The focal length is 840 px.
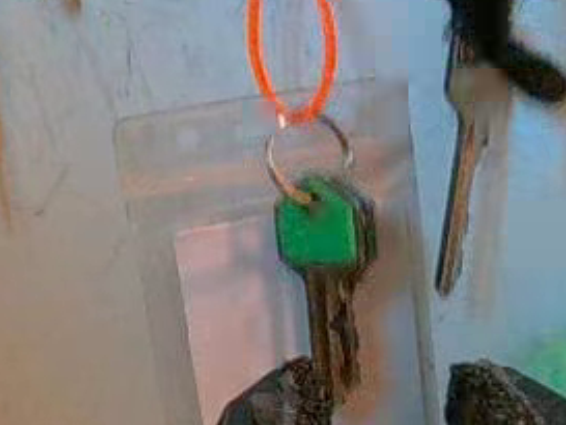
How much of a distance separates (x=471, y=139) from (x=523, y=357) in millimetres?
40

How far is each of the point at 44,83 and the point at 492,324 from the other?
130 millimetres

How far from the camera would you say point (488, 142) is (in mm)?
150

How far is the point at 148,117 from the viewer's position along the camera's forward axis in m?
0.200

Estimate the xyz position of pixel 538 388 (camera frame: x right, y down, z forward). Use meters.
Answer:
(0.030, 0.021, 0.097)

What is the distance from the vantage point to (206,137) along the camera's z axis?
19.0 centimetres

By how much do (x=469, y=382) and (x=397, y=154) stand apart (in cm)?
6.3

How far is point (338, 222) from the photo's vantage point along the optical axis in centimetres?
15.1

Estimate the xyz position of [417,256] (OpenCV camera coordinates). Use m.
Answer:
(0.026, 0.009, 0.161)

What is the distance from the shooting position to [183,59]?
19.0 centimetres

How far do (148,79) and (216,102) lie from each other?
21 mm

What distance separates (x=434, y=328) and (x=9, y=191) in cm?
13.3

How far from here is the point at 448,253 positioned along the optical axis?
15.7cm

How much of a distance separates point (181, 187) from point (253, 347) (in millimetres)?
45

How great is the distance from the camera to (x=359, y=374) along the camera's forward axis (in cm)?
16.6

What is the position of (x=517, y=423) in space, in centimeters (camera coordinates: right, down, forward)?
(2.5, 2.3, 8.9)

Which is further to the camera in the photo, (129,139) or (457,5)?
(129,139)

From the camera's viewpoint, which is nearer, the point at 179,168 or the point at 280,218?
the point at 280,218

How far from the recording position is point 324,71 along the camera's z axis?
167 mm

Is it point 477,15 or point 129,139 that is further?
point 129,139

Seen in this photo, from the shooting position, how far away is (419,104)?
156mm
